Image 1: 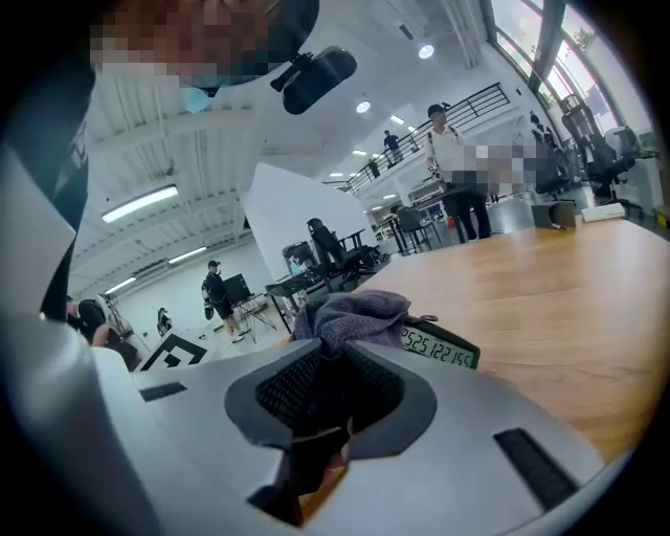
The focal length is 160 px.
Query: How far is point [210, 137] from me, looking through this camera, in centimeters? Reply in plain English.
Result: About 132 centimetres from the camera.
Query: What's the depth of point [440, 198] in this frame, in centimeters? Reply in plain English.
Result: Roughly 108 centimetres.
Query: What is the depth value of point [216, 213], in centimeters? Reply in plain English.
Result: Looks like 309 centimetres.
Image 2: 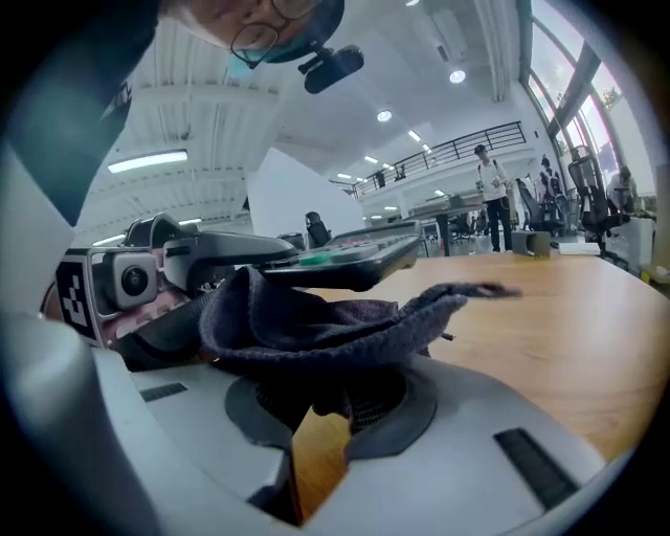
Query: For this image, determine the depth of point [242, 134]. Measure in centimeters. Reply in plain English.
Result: Around 175 centimetres.
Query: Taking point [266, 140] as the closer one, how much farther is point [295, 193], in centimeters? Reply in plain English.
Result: Just about 166 centimetres.
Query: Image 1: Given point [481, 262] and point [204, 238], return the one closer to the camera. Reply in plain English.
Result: That would be point [481, 262].
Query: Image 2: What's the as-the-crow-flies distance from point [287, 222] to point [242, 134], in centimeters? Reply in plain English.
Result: 184 centimetres or so.
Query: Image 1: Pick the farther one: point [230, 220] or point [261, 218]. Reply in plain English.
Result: It would be point [230, 220].
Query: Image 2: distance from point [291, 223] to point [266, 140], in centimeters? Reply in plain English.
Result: It's about 172 centimetres.
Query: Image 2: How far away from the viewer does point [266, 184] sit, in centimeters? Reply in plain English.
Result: 294 centimetres, roughly.
